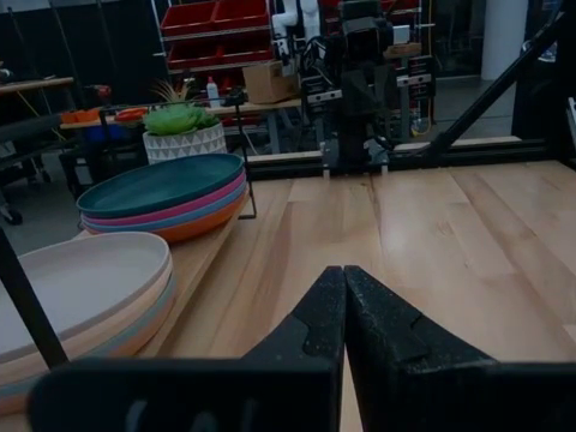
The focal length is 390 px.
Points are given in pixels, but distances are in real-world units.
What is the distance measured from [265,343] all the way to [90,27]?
16.399 feet

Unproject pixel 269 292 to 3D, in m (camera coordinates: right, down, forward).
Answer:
(-0.019, 0.081, 0.414)

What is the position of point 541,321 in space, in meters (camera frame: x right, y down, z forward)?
(0.220, 0.091, 0.319)

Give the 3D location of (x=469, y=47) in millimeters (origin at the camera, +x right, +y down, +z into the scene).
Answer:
(2338, -2168, 4832)

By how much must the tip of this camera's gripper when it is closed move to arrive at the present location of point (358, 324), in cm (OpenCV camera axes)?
(-0.2, 0.3, -2.6)

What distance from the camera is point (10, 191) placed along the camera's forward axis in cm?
437.4

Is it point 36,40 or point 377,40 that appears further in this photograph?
point 36,40

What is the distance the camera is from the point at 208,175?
53.1cm

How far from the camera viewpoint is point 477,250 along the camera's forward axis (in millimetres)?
439

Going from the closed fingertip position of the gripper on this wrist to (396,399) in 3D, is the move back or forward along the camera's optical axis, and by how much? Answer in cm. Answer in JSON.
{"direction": "back", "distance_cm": 4.8}

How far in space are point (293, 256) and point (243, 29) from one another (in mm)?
4072

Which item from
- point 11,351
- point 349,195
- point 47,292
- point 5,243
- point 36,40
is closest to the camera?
point 5,243

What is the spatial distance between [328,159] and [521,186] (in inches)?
13.41

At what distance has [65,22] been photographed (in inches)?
163.09

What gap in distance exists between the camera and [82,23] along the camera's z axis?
163.71 inches

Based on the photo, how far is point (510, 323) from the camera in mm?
323

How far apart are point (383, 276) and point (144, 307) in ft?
0.795

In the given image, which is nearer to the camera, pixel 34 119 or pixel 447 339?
pixel 447 339

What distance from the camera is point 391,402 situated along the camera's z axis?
0.205 feet

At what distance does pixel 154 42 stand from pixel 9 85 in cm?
142.9

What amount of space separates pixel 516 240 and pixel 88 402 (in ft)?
1.659

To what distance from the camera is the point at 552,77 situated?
656mm

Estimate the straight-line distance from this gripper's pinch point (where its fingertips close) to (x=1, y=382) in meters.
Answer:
0.241

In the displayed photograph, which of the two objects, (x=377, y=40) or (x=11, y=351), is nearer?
(x=11, y=351)

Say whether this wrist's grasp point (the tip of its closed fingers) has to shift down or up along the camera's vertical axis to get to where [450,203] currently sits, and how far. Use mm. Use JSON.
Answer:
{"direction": "up", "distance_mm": 39}

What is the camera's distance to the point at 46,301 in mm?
336

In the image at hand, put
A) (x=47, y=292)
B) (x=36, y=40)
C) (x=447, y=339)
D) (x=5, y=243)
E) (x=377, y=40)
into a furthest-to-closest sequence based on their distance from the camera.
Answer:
(x=36, y=40)
(x=377, y=40)
(x=47, y=292)
(x=5, y=243)
(x=447, y=339)
